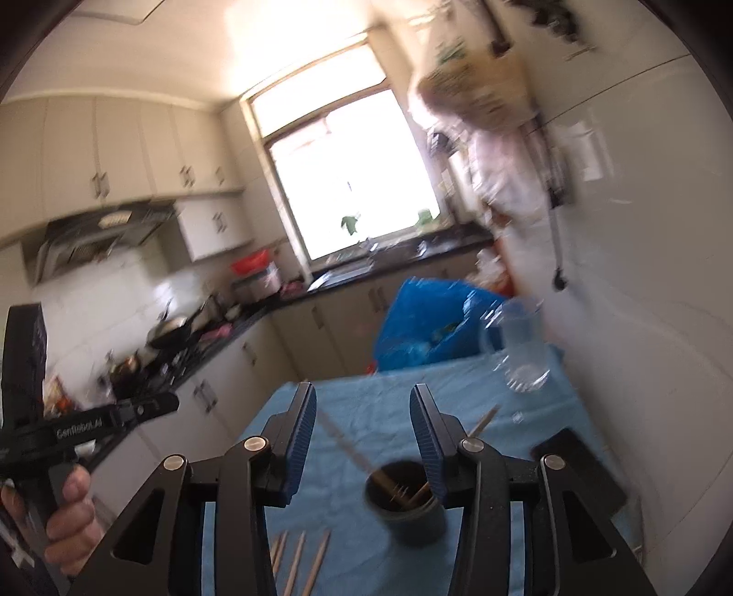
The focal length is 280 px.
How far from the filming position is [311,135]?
187.0 centimetres

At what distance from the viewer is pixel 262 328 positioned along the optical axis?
170.1 cm

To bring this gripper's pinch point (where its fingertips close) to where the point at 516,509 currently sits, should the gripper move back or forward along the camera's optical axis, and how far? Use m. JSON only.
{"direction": "forward", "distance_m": 0.116}

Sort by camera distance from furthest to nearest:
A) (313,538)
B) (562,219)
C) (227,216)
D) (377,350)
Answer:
(227,216) > (377,350) > (562,219) > (313,538)

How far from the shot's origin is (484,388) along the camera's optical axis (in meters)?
0.485

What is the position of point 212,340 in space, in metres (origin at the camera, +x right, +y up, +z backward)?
(-0.833, -0.129, -1.415)

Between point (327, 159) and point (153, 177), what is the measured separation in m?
1.290

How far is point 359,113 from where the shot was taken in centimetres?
172.0

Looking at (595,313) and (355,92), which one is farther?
(355,92)

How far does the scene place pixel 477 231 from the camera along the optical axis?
1.577 meters

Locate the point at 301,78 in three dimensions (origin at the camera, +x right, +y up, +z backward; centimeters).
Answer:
(-49.4, 198.0, -166.6)

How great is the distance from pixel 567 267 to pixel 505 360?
296mm

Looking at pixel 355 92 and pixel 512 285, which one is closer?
pixel 512 285

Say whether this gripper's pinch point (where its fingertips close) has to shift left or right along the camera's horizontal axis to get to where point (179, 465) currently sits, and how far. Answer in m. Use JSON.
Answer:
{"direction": "left", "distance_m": 0.055}

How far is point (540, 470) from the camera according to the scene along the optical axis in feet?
0.197

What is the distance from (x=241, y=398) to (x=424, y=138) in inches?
80.20

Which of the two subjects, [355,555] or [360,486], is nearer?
[355,555]

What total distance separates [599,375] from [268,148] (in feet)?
8.339

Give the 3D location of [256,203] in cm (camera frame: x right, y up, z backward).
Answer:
(-86.5, 93.6, -207.4)

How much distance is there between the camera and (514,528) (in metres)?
0.221

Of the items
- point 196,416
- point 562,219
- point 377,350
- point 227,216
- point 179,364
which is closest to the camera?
point 562,219

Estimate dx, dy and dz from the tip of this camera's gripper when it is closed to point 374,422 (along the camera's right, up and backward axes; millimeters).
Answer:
(25, -164, -381)

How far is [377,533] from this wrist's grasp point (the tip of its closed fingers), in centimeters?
29.2

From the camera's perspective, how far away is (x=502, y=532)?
4.3cm

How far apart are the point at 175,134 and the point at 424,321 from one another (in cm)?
201.2

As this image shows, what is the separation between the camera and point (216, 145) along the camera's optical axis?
173.0 cm

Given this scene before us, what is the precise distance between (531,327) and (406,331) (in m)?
0.487
